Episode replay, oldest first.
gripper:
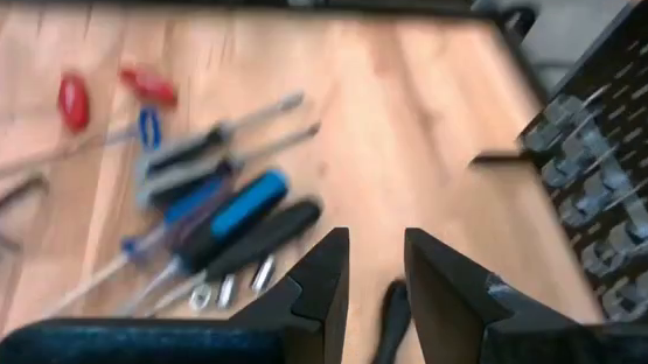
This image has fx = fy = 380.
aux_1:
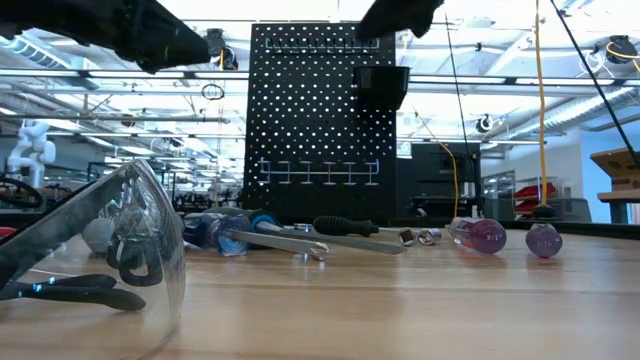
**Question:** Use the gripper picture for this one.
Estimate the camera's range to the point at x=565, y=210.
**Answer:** 14.8 inches

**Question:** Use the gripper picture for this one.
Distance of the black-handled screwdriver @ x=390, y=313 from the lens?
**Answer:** 12.4 inches

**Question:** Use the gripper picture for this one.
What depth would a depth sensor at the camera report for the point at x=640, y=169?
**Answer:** 11.6 inches

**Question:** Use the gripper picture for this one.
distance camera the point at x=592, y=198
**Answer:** 13.4 inches

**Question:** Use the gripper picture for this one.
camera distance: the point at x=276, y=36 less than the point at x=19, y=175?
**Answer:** No

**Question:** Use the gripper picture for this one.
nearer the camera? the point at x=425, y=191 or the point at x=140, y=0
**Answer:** The point at x=425, y=191

